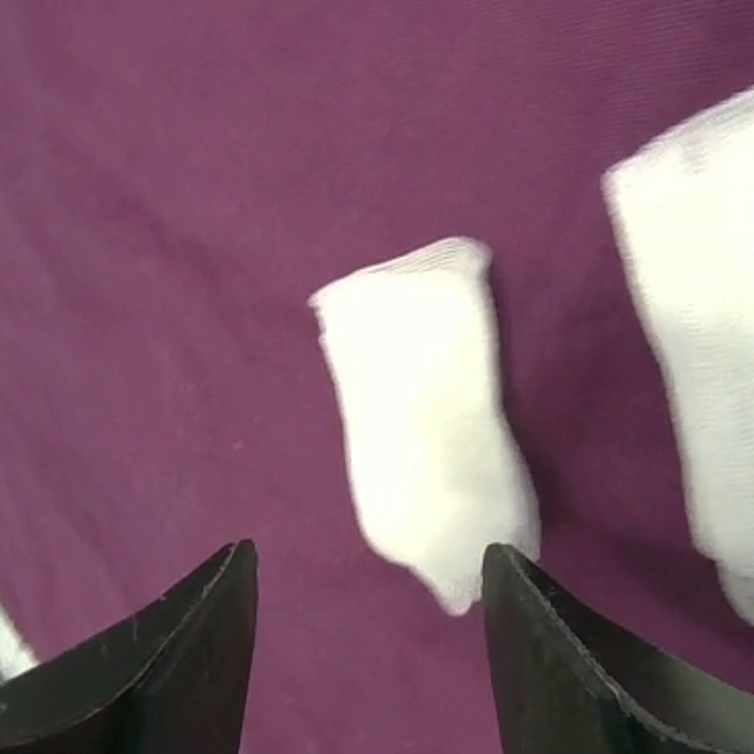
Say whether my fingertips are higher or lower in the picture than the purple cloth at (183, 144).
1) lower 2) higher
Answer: 1
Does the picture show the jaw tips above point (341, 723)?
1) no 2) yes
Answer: 2
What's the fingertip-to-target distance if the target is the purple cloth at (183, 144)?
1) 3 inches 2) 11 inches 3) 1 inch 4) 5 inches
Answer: 4
